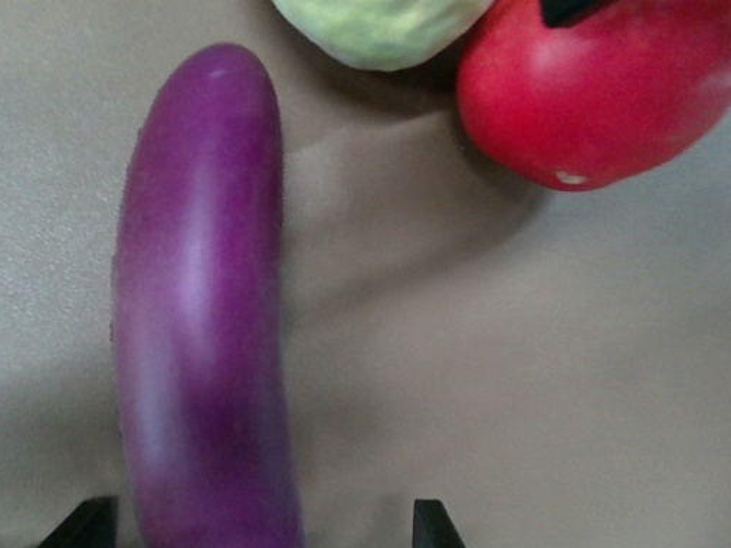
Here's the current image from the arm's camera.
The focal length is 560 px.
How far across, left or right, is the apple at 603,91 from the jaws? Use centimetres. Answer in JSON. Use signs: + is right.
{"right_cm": 8.3}
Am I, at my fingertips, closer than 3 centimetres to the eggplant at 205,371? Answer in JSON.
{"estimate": false}
